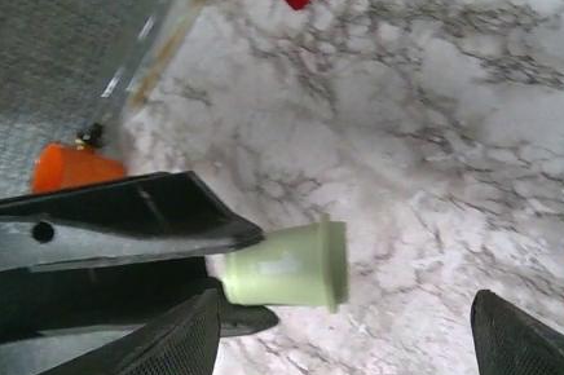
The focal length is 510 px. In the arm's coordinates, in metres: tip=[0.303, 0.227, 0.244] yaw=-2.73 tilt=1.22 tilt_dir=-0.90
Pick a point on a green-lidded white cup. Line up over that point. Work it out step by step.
Green-lidded white cup: at (296, 268)
Where the gripper would land: (551, 347)
Error right in the image ≈ -0.020 m
Error up in the image ≈ 0.015 m
Image right, in the arm's axes = (cos(yaw), sin(yaw)) = (cos(-2.73), sin(-2.73)) = (-0.916, -0.400)
Image up, in the arm's axes = (-sin(yaw), cos(yaw)) = (0.400, -0.916)
Move = error right · image right + error up · image up = -0.020 · (-0.916, -0.400) + 0.015 · (0.400, -0.916) = (0.024, -0.006) m
New position = tip + move = (0.303, 0.227) + (0.024, -0.006) = (0.327, 0.221) m
Distance to move = √(0.024² + (-0.006)²) = 0.025 m
Lined up before moving (within 0.02 m)? 0.025 ≥ 0.02, so no
